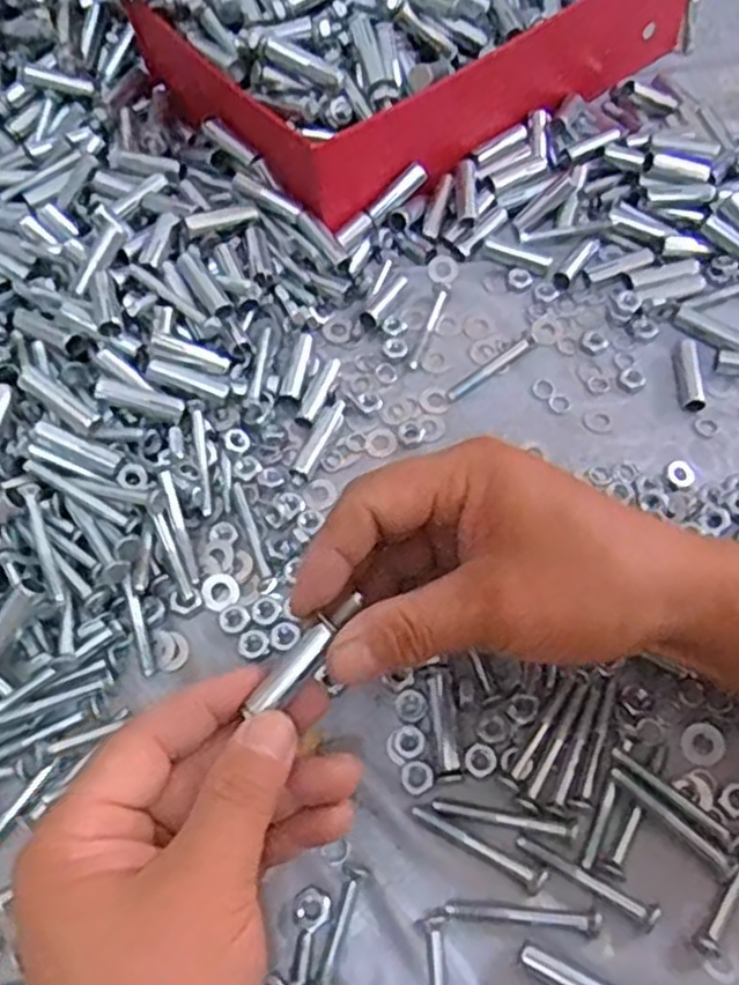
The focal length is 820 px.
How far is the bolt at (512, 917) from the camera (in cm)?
30.2
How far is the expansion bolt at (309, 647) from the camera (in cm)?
28.1
